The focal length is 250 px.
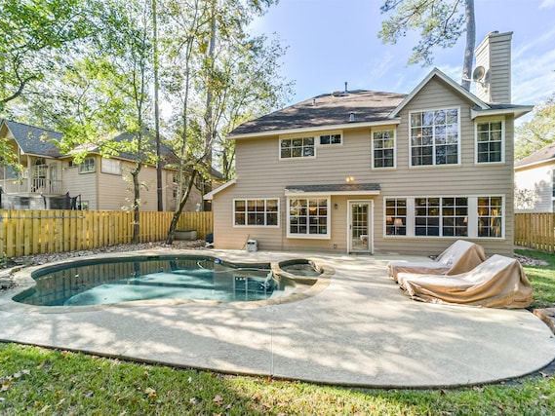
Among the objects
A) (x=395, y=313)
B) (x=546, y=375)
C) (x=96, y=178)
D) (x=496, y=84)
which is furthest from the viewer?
(x=96, y=178)

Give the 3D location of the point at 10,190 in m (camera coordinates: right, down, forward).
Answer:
(-18.94, -1.24, 17.51)

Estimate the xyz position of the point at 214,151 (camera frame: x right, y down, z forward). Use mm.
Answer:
(-5087, -4504, 20032)

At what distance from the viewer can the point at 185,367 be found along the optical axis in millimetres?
2651

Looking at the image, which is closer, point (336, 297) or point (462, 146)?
point (336, 297)

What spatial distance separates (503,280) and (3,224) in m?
13.8

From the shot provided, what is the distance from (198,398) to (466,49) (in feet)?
52.7

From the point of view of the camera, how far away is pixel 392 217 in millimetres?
9939

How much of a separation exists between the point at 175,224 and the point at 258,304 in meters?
10.5

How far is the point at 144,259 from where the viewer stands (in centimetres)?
970

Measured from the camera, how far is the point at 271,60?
609 inches

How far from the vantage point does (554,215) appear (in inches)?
391

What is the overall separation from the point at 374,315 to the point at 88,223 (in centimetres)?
1246

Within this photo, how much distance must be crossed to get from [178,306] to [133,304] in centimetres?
87

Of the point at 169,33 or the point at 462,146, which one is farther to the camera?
the point at 169,33

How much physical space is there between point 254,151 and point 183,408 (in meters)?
10.3

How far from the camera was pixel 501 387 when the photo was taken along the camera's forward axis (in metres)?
2.43

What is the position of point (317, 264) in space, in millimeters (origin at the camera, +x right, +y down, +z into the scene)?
(1252, 1793, 8025)

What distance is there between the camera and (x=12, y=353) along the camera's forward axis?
9.37 ft

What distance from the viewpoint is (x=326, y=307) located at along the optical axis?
4474 mm

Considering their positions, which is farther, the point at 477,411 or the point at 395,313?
the point at 395,313

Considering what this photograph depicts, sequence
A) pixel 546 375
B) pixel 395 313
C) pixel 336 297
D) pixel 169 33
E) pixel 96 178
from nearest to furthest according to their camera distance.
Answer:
pixel 546 375
pixel 395 313
pixel 336 297
pixel 169 33
pixel 96 178

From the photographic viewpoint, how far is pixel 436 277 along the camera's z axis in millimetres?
5278
